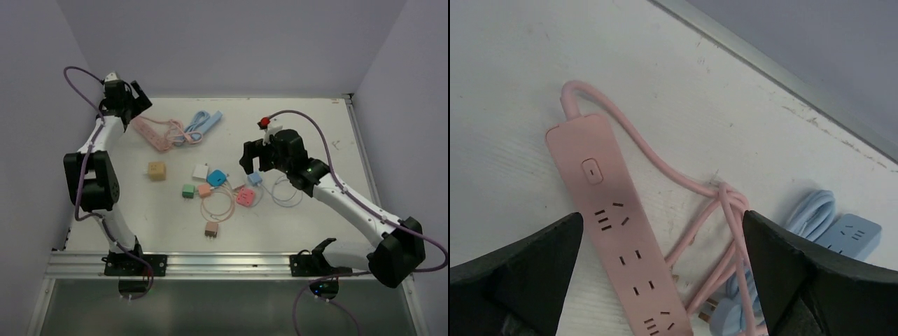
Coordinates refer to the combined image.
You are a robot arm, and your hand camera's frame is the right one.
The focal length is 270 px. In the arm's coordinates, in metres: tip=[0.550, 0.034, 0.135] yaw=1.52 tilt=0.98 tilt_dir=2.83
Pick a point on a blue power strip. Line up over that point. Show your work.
Blue power strip: pixel (852, 234)
Spot straight below the gripper: (624, 206)
Error right in the picture ≈ 0.274 m
Error up in the picture ≈ -0.037 m
Picture right, in the arm's axes = (cos(yaw), sin(yaw)) = (cos(1.52), sin(1.52)) = (0.051, 0.999)
Picture up, in the arm's axes = (-sin(yaw), cos(yaw)) = (-0.999, 0.051)
Move = error right · picture right + error up · picture up = 0.274 · (0.051, 0.999) + (-0.037) · (-0.999, 0.051) = (0.051, 0.272) m
Goal = tip + move = (0.550, 0.034) + (0.051, 0.272) = (0.601, 0.306) m
Distance to move = √(0.051² + 0.272²) = 0.277 m
Lined up to begin with (within 0.02 m)? 0.277 ≥ 0.02, so no
